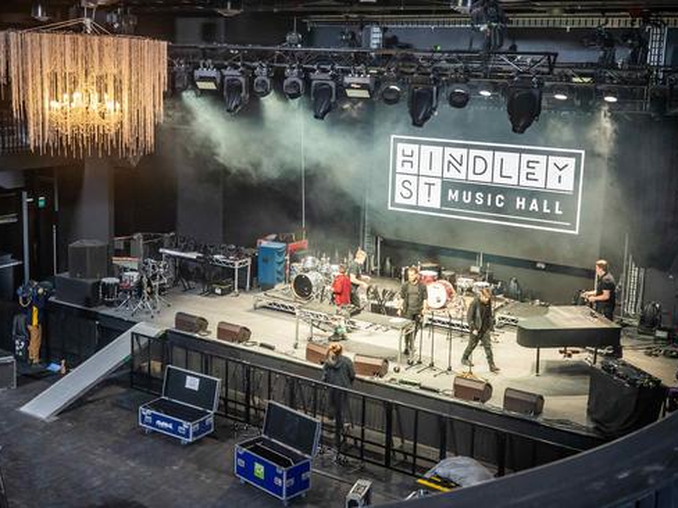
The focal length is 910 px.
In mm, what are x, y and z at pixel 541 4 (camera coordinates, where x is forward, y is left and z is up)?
(13384, -2975, 3670)

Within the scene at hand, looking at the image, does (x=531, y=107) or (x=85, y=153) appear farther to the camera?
(x=85, y=153)

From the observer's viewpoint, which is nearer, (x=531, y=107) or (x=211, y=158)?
(x=531, y=107)

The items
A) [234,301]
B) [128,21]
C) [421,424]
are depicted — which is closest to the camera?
[421,424]

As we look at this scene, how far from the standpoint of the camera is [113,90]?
10469 millimetres

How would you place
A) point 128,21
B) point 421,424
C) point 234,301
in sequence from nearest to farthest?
point 421,424
point 128,21
point 234,301

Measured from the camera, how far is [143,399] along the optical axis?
1412 cm

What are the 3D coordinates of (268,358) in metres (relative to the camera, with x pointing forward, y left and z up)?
(13.58, 1.05, -1.57)

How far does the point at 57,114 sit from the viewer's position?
34.6 ft

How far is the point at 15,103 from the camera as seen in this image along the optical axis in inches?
445

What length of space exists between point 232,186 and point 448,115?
5268 mm

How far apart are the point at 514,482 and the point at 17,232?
18880mm

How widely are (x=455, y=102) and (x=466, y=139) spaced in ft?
10.6

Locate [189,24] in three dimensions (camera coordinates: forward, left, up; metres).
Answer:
(18.74, 3.08, 4.74)

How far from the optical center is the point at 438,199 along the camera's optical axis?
59.0ft

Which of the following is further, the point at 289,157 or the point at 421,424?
the point at 289,157

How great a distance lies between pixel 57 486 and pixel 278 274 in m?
7.97

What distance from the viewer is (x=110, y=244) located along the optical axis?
18720mm

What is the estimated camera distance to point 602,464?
2.05m

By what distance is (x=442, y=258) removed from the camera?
18522 millimetres

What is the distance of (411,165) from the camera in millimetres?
18255

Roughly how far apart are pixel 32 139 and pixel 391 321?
5966 mm

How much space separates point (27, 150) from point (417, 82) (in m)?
7.85
